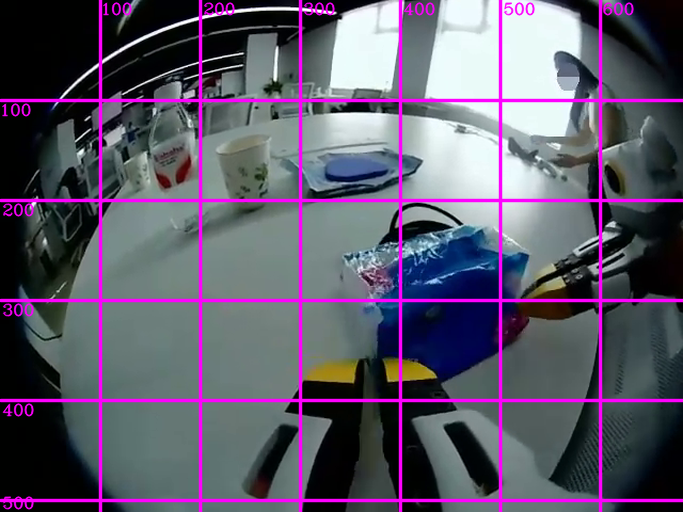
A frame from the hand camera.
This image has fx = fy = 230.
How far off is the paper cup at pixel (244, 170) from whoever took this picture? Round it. 0.20 metres
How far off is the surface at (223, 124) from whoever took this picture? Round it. 1.13 metres
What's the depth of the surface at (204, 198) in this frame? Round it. 0.21 metres
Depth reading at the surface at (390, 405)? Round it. 0.07 metres
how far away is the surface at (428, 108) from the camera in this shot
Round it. 1.90 metres
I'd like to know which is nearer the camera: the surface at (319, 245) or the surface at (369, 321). the surface at (369, 321)
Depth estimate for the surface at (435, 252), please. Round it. 0.15 metres
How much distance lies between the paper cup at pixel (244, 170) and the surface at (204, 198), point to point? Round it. 0.06 metres
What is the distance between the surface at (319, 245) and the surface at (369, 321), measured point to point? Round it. 0.11 metres
